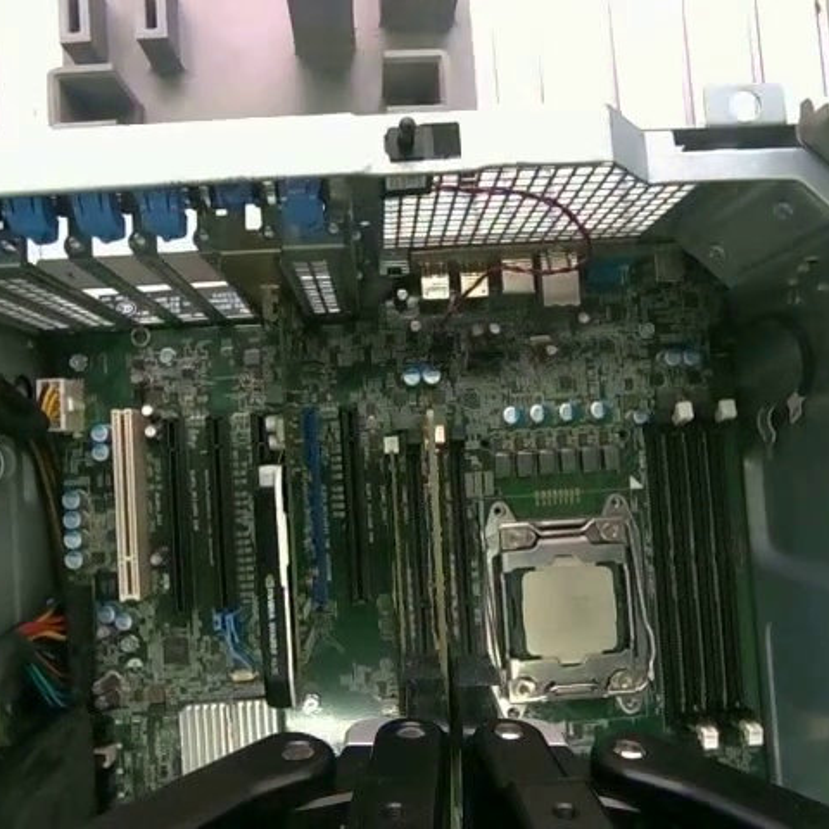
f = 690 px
Side to side, the width of the CPU socket is about 7 cm.
From where the picture was taken, the CPU socket is about 31 cm away.
